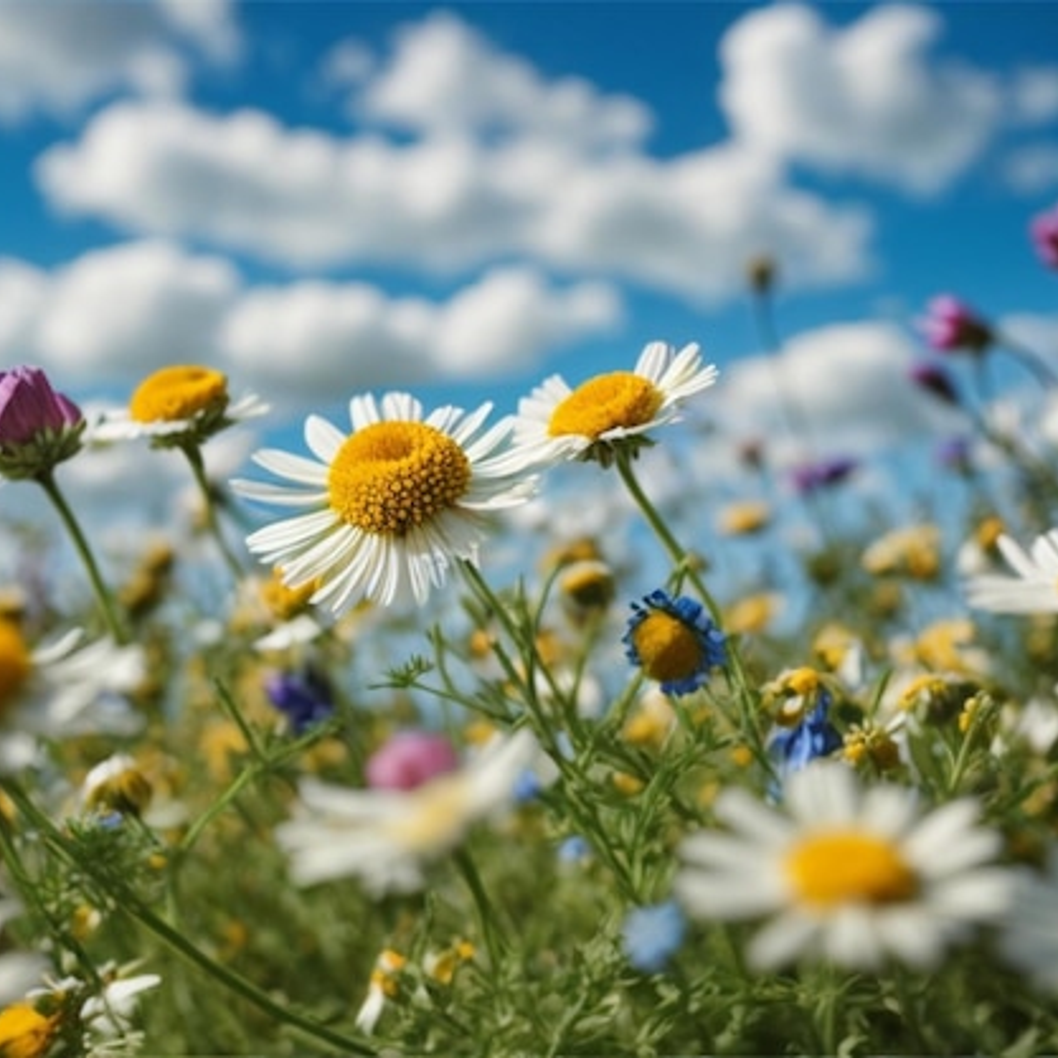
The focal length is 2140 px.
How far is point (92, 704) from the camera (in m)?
0.245
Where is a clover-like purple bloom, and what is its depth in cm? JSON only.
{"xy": [21, 409], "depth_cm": 32.9}
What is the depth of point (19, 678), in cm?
24.4
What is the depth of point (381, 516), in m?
0.321
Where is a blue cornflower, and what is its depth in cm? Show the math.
Pixel: (673, 643)
Edges: (635, 602), (706, 681)
Size in the image = √((706 − 635)² + (681 − 602)²) = 106 px
Real size ≈ 1.6 cm
Depth = focal length × real size ÷ size in the image = 2140 × 1.6 ÷ 106 = 32.3 cm
